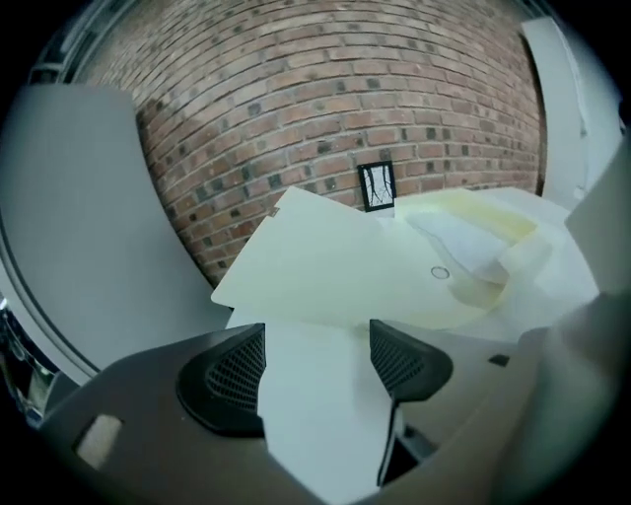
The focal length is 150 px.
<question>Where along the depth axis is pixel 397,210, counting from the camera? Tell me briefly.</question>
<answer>Looking through the camera, pixel 397,210 is about 37.3 cm away.</answer>
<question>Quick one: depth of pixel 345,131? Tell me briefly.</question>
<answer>Pixel 345,131 sits 37.4 cm from the camera.</answer>
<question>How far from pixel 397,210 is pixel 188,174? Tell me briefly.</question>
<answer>A string stretched from pixel 188,174 to pixel 397,210 would measure 70.2 cm.</answer>
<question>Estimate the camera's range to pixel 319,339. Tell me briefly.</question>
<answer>Relative to the camera, pixel 319,339 sits at a depth of 17.1 cm.</answer>
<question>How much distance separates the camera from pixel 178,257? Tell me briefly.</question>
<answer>From the lens, pixel 178,257 is about 43.7 cm away.</answer>
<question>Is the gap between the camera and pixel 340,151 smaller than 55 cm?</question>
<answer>Yes.</answer>
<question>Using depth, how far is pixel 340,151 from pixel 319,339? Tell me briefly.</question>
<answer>distance from pixel 340,151 to pixel 319,339 is roughly 48.2 cm</answer>
